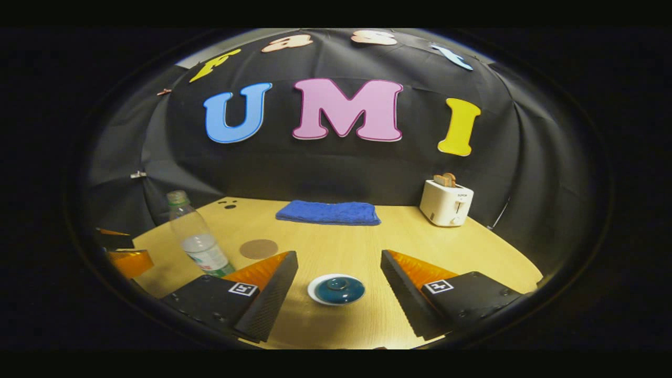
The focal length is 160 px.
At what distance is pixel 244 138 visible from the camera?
0.50m

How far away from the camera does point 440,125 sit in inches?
16.15

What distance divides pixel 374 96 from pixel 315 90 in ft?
0.63

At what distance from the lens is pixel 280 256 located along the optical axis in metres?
0.13

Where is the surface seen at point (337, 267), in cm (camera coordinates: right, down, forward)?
(0.2, 15.6, 30.7)

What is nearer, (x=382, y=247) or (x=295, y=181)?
(x=382, y=247)

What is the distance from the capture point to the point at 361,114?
0.43 meters

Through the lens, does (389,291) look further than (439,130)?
No

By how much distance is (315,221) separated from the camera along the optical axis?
0.50m

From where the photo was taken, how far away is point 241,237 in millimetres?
386

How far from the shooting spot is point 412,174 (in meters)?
0.55

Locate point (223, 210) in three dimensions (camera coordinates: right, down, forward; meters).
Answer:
(-0.487, 0.042, 0.554)

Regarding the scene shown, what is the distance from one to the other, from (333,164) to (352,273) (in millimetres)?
412

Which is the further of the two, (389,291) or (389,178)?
(389,178)

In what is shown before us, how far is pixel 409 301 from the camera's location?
69mm

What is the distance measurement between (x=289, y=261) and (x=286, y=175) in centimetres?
52.3

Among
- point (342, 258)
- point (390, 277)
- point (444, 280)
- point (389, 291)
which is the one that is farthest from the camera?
point (342, 258)

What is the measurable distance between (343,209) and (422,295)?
1.691ft

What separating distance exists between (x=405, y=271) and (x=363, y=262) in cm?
24.4

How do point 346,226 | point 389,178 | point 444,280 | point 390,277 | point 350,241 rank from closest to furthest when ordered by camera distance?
point 444,280 → point 390,277 → point 350,241 → point 346,226 → point 389,178

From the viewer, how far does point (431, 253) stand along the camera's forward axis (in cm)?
32.9

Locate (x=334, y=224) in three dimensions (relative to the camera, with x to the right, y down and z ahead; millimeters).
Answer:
(-5, 81, 500)

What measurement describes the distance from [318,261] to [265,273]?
9.74 inches
